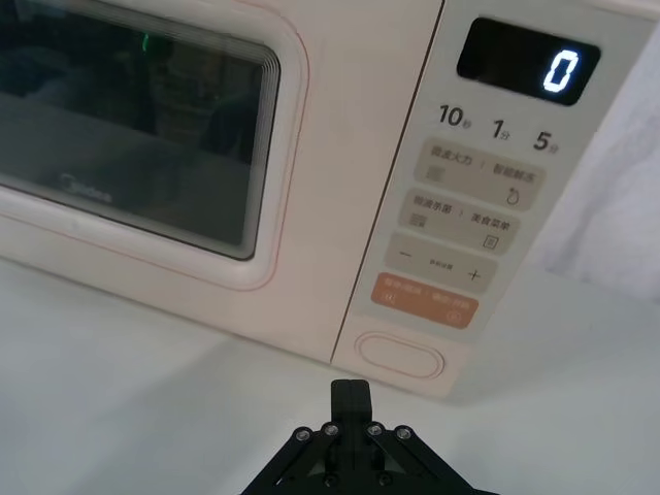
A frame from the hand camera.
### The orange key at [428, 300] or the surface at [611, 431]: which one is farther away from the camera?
The surface at [611, 431].

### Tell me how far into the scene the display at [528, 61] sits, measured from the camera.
16.5 cm.

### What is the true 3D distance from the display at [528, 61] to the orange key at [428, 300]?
12.8 cm.

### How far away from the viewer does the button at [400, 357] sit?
25.8 cm.

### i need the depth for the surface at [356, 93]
18.6 cm.

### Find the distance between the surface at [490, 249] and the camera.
21.0 cm.

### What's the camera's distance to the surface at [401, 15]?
16.7 cm.

